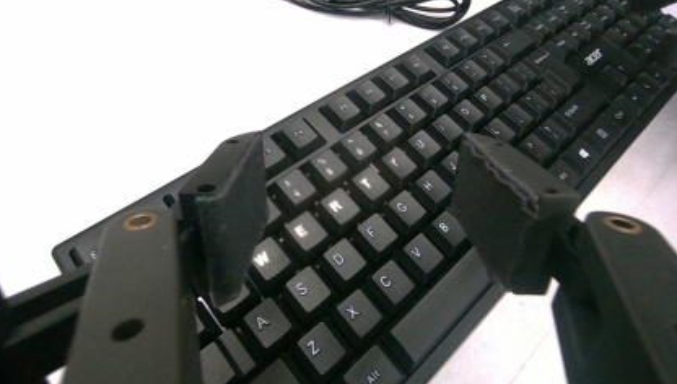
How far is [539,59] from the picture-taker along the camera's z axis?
228 mm

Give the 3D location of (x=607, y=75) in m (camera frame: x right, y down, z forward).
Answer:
(0.179, -0.078, 0.234)

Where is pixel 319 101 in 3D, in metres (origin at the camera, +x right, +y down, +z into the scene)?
(-0.010, -0.047, 0.185)

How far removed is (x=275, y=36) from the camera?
238mm

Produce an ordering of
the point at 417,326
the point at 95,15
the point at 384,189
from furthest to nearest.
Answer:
the point at 95,15 → the point at 384,189 → the point at 417,326

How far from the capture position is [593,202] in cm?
20.2

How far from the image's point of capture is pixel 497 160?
0.093 metres

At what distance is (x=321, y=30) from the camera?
24.9 cm

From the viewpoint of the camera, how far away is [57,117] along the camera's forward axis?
7.05 inches

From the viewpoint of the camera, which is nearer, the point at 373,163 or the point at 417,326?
the point at 417,326

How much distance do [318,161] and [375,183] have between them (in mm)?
28

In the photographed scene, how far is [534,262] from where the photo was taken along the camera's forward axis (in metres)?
0.081

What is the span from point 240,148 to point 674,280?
0.097 metres

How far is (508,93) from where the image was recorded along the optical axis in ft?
0.685

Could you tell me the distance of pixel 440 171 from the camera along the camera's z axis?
0.568ft

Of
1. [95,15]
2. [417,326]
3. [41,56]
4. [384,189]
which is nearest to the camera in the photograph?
[417,326]

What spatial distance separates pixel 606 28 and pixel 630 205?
0.149 meters

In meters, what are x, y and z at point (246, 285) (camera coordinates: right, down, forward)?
(-0.035, 0.035, 0.132)

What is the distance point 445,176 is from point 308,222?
72mm

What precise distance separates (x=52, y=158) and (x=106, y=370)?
0.166m

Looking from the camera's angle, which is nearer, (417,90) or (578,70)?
(417,90)

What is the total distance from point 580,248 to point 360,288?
8.5cm

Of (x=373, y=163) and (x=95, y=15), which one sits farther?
(x=95, y=15)
